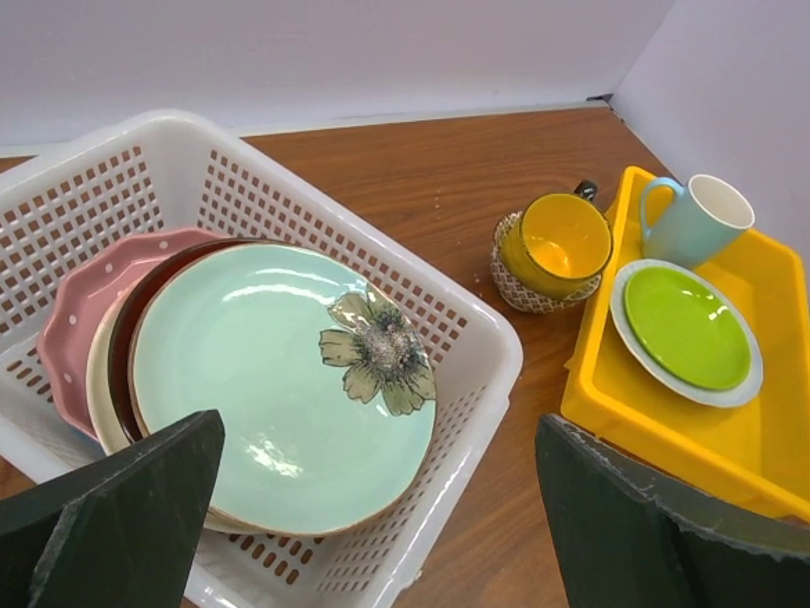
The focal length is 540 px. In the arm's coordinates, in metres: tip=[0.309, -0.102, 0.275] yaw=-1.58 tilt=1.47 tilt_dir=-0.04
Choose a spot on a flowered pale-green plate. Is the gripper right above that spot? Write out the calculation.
Flowered pale-green plate: at (273, 335)
Going straight down, the gripper lands at: (290, 594)
Gap right in the image ≈ -0.034 m
Gap up in the image ≈ 0.145 m
Image right, in the arm's axes = (cos(yaw), sin(yaw)) = (cos(-1.58), sin(-1.58)) = (-0.009, -1.000)
Image up, in the arm's axes = (-sin(yaw), cos(yaw)) = (1.000, -0.009)
Move = gap right × image right + gap up × image up = -0.034 × (-0.009, -1.000) + 0.145 × (1.000, -0.009) = (0.145, 0.033) m
Target = tip + move = (0.309, -0.102) + (0.145, 0.033) = (0.454, -0.069) m
Length of the move = √(0.145² + 0.033²) = 0.149 m
Lined up (within 0.02 m)? 0.149 ≥ 0.02, so no
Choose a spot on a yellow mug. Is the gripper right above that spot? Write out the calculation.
Yellow mug: at (555, 249)
Going straight down, the gripper lands at: (290, 594)
Gap right in the image ≈ 0.218 m
Gap up in the image ≈ 0.311 m
Image right, in the arm's axes = (cos(yaw), sin(yaw)) = (cos(-1.58), sin(-1.58)) = (-0.009, -1.000)
Image up, in the arm's axes = (-sin(yaw), cos(yaw)) = (1.000, -0.009)
Move = gap right × image right + gap up × image up = 0.218 × (-0.009, -1.000) + 0.311 × (1.000, -0.009) = (0.309, -0.221) m
Target = tip + move = (0.309, -0.102) + (0.309, -0.221) = (0.618, -0.323) m
Length of the move = √(0.309² + (-0.221)²) = 0.380 m
Lined up (within 0.02 m)? 0.380 ≥ 0.02, so no
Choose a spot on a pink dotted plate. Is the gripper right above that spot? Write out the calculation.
Pink dotted plate: at (90, 287)
Going straight down, the gripper lands at: (290, 594)
Gap right in the image ≈ -0.166 m
Gap up in the image ≈ 0.184 m
Image right, in the arm's axes = (cos(yaw), sin(yaw)) = (cos(-1.58), sin(-1.58)) = (-0.009, -1.000)
Image up, in the arm's axes = (-sin(yaw), cos(yaw)) = (1.000, -0.009)
Move = gap right × image right + gap up × image up = -0.166 × (-0.009, -1.000) + 0.184 × (1.000, -0.009) = (0.185, 0.164) m
Target = tip + move = (0.309, -0.102) + (0.185, 0.164) = (0.494, 0.062) m
Length of the move = √(0.185² + 0.164²) = 0.247 m
Lined up (within 0.02 m)? 0.247 ≥ 0.02, so no
